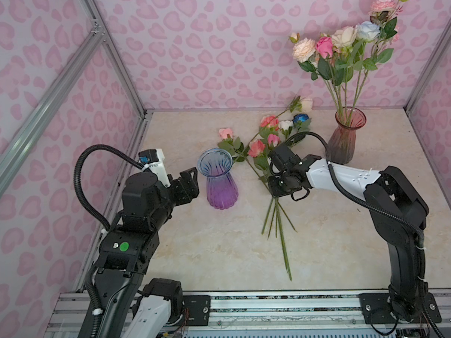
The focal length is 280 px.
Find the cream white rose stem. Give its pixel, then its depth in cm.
(343, 37), 79.5 cm
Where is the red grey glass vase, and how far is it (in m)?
(340, 144), 0.986 m
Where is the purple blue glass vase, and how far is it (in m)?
(215, 163), 0.850 m
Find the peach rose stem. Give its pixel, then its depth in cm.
(304, 49), 78.9 cm
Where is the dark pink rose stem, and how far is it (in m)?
(324, 47), 0.774 m
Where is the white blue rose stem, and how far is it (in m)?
(369, 32), 0.799 m
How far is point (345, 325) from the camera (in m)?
0.727
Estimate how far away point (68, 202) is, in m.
0.823
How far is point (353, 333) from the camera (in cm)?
71.5
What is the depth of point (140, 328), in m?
0.560
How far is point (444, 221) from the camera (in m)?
0.932
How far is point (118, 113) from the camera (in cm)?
110.2
